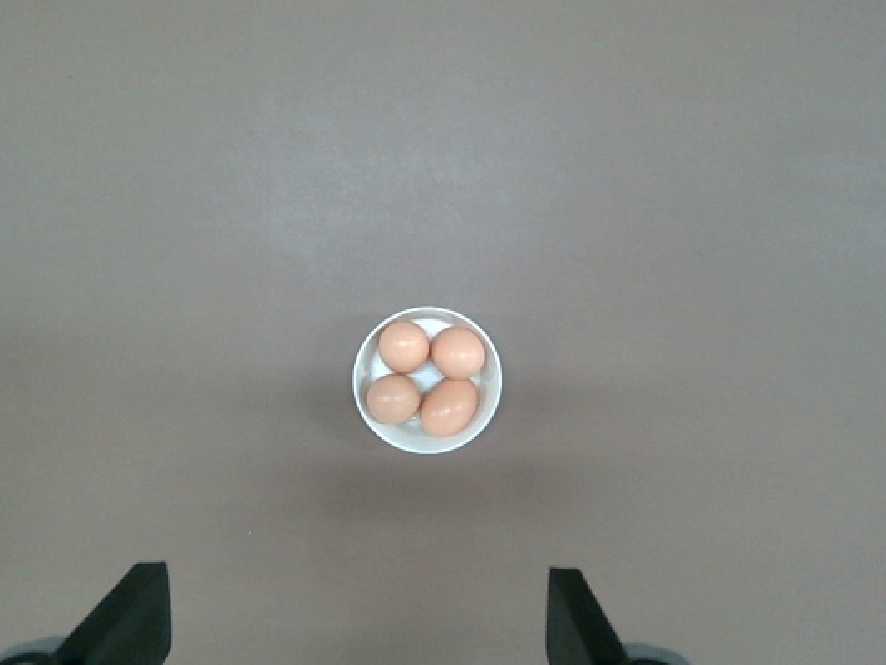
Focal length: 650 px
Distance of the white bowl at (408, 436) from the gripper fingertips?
36.0 cm
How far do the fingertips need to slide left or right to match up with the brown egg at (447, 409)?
right by 4.7 cm
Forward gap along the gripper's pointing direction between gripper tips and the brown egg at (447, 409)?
34.2 cm
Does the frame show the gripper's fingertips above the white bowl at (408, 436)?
no
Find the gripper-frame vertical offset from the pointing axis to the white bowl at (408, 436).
down by 5.5 cm
